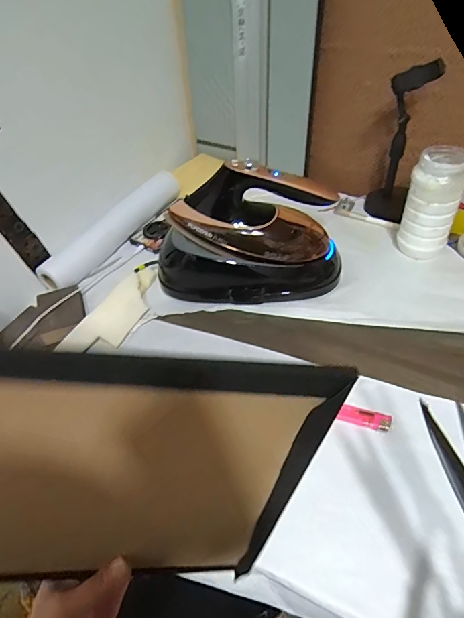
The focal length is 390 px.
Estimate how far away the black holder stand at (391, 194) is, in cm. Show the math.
Edges: (424, 63), (377, 218)
True size: about 28.8 cm
Size in pixels = sqrt((424 - 377)^2 + (218 - 63)^2) = 162 px
Depth = focal length * true size / size in pixels = 390 * 28.8 / 162 = 69.3 cm
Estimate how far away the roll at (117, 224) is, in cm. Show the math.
Edges: (45, 286), (177, 181)
True size: about 33.1 cm
Size in pixels = sqrt((177 - 45)^2 + (286 - 181)^2) = 169 px
Depth = focal length * true size / size in pixels = 390 * 33.1 / 169 = 76.4 cm
